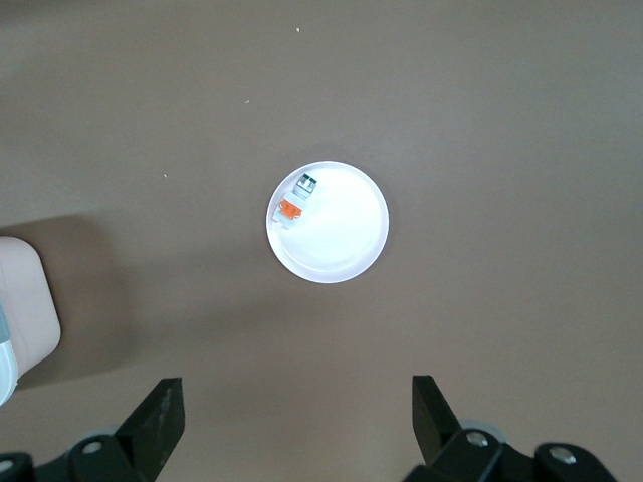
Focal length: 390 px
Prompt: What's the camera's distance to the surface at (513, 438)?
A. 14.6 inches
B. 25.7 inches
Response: B

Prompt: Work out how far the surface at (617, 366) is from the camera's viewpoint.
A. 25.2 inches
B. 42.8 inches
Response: A

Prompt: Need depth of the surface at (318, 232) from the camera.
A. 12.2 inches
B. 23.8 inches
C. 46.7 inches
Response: B

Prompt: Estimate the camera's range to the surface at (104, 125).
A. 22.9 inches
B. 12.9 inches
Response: A

